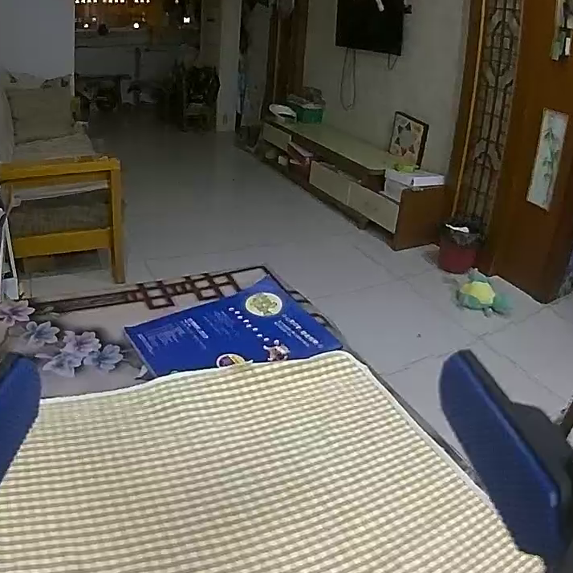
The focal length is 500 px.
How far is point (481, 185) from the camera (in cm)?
252.7
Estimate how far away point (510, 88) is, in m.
2.265
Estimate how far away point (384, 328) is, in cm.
204.0
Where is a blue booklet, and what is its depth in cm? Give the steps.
Position in the image: (255, 323)
Endpoints: (128, 337), (310, 315)
Size in pixels = sqrt((310 - 128)**2 + (337 - 315)**2) = 183 px
Actual size ~ 26.9 cm
Distance from the camera = focal length * actual size / size in pixels = 500 * 26.9 / 183 = 73.5 cm
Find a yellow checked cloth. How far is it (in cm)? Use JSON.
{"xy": [193, 554], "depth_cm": 36.3}
